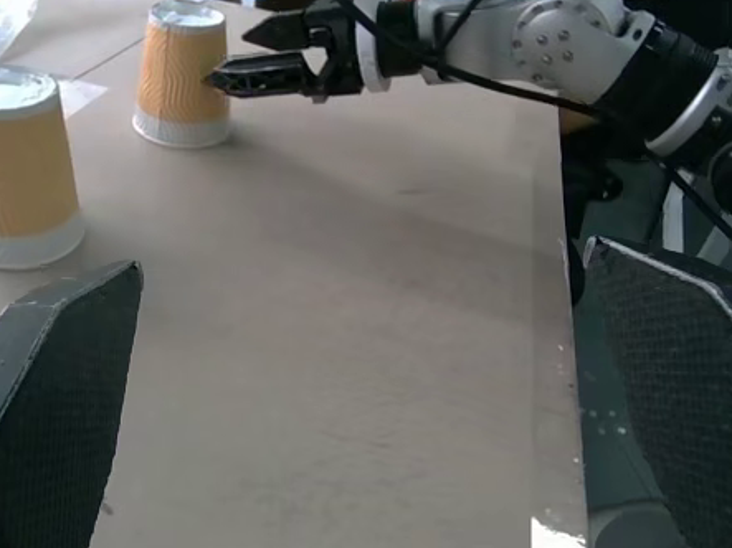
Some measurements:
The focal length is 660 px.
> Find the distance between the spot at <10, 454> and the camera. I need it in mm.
~60 mm
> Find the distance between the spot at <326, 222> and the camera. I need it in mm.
~403 mm
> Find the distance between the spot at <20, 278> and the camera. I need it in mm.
~315 mm
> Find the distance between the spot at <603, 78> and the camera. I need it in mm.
~361 mm
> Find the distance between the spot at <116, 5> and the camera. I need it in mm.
~618 mm
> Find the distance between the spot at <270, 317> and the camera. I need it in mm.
~328 mm
